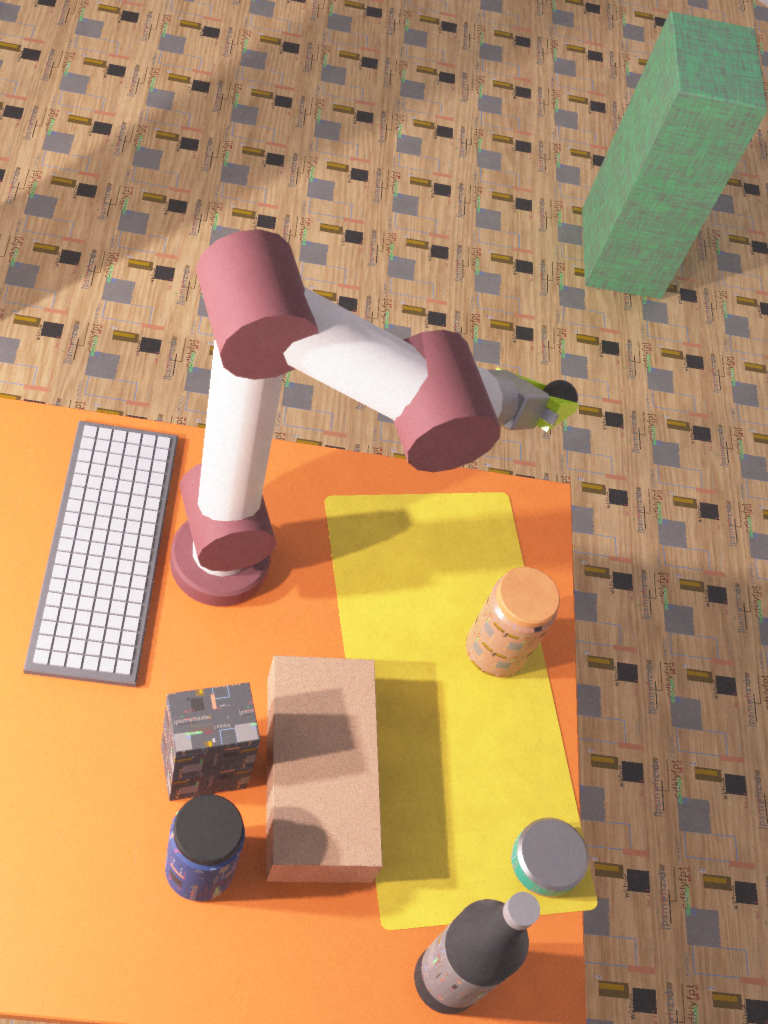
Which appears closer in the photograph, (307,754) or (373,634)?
(307,754)

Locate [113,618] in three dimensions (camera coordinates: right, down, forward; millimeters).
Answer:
(-324, 127, 1529)

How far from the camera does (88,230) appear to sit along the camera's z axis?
9.000 ft

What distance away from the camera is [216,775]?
140.5cm

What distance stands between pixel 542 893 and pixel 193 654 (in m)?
0.495

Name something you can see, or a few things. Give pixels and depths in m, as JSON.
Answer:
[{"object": "box", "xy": [209, 740], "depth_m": 1.327}]

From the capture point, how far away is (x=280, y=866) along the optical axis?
1368 mm

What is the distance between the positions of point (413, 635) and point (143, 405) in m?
1.122

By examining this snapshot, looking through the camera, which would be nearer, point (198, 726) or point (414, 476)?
point (198, 726)

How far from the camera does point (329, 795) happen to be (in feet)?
4.634

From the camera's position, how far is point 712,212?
10.322 ft

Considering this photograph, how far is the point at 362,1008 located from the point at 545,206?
2.137m

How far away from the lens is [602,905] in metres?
2.185

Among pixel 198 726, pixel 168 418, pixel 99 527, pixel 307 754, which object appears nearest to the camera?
pixel 198 726

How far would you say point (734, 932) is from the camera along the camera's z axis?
2.204 meters

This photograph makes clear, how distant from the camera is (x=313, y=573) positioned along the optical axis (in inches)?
64.24

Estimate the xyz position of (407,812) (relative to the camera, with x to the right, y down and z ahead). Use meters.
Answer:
(0.027, 0.350, 1.489)

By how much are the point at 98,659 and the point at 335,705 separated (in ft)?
0.935
